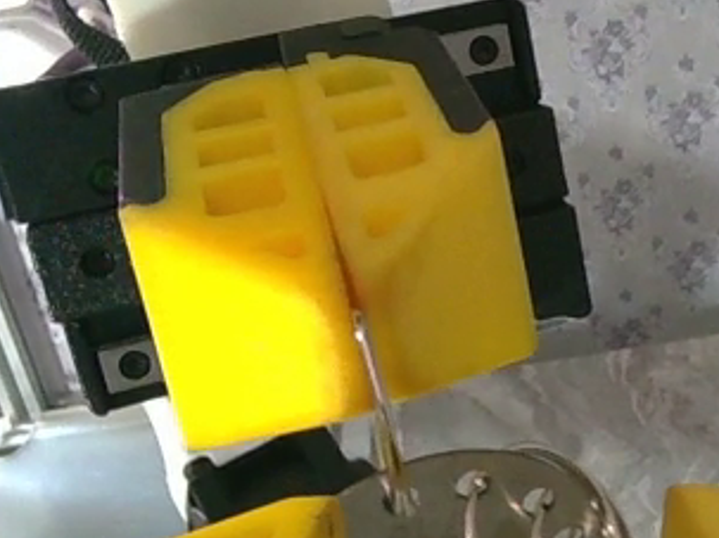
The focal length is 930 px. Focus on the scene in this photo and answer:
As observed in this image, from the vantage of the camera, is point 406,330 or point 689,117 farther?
point 689,117

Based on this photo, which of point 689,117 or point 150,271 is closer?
point 150,271

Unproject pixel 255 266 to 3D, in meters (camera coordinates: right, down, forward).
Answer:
(-0.011, 0.000, 0.106)

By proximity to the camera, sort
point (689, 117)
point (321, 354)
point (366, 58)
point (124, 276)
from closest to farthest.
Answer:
point (321, 354), point (366, 58), point (124, 276), point (689, 117)

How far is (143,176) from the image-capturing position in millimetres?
126

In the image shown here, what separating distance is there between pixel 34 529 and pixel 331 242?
623 mm

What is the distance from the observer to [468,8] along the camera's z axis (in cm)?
18.4

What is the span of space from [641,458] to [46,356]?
0.48 meters

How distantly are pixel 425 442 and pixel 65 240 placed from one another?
519mm

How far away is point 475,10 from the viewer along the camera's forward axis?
7.24 inches

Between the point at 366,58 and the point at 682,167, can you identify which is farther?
the point at 682,167

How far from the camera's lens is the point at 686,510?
84mm

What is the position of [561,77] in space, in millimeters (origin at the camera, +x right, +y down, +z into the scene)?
(152, -145, 678)

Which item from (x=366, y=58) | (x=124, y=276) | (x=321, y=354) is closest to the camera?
(x=321, y=354)

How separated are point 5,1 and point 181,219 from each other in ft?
2.05

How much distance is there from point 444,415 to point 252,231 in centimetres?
59.6

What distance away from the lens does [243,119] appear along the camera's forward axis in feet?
0.47

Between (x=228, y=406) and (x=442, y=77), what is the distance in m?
0.06

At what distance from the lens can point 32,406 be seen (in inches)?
31.23

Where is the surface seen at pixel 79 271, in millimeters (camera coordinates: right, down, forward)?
(-50, 0, 176)

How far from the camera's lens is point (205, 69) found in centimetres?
16.8

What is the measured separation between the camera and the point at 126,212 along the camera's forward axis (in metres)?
0.12

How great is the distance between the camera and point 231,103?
0.14 meters
